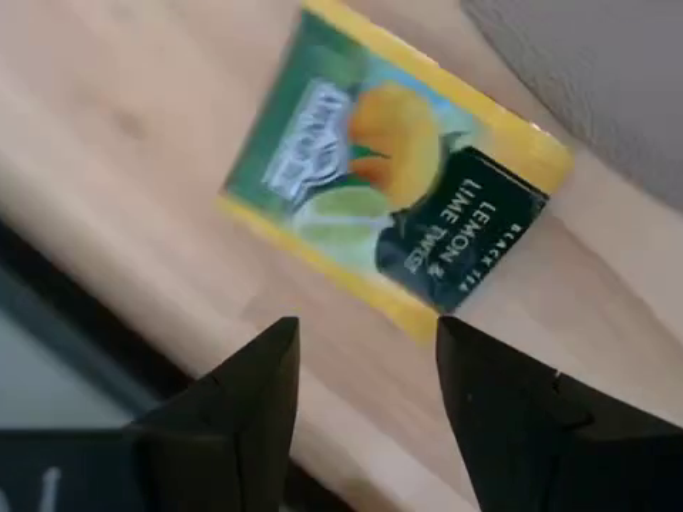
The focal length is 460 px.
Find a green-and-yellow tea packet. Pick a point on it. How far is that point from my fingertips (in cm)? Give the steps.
Where the fingertips would meet: pixel (370, 340), depth ≈ 11.0 cm
Green-and-yellow tea packet: pixel (389, 214), depth ≈ 12.5 cm
Forward = object depth − fingertip depth = 12.5 − 11.0 = 1.5 cm
Right of the fingertips ≈ 0.6 cm
Down from the fingertips ≈ -3.2 cm
Total distance = √(forward² + right² + down²) = √(1.5² + 0.6² + (-3.2)²) = 3.6 cm
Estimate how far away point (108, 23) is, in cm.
12.7
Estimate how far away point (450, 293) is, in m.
0.131
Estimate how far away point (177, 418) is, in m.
0.061
